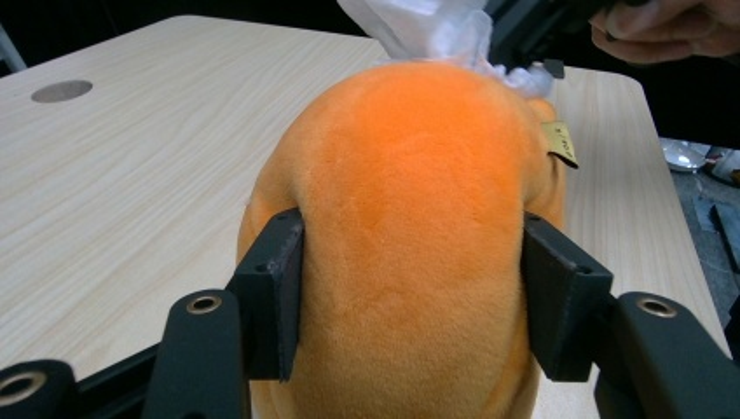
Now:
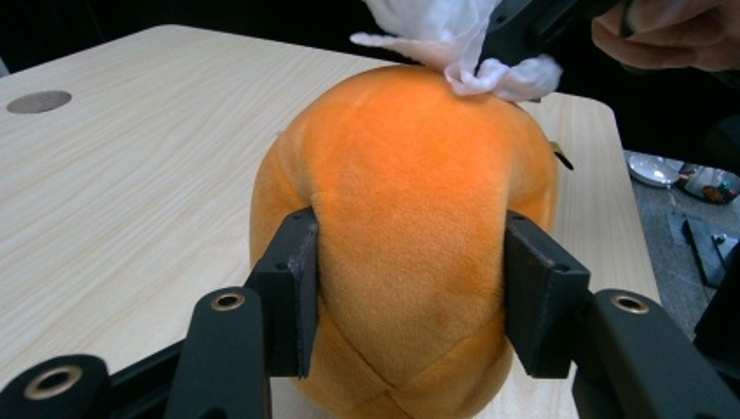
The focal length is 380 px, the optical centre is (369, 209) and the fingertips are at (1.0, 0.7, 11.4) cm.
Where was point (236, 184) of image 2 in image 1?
[256, 164]
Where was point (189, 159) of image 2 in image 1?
[209, 142]
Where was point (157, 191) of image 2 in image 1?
[178, 173]
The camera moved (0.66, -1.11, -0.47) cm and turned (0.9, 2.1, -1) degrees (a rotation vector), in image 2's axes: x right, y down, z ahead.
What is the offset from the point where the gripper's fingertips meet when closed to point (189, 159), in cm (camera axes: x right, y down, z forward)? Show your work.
Match in image 1: (209, 142)
Lens distortion: small
With the camera's turn undone = (209, 142) rotated by (-0.9, -2.1, 1) degrees = (194, 144)
Shift in y = 144 - 159 = -15 px
Pixels from centre = 144 - 209 = -65 px
Depth = (focal length * move down - pixels from centre * move ahead) / shift = (380 * (-1.11) - (-65) * (-0.47)) / (-15) = (-421.8 - 30.55) / (-15) = -452.35 / (-15) = 30.2 cm
Right of the camera = (x - centre x) * depth / focal length = (189 - 369) * 30.2 / 380 = -14.3 cm
Down from the camera = (y - centre y) * depth / focal length = (159 - 209) * 30.2 / 380 = -4.0 cm
From the fingertips = (right, down, depth) - fingertips = (-14.3, -4.0, 30.2) - (1.0, 0.7, 11.4) = (-15.3, -4.7, 18.8) cm
Between the fingers? no
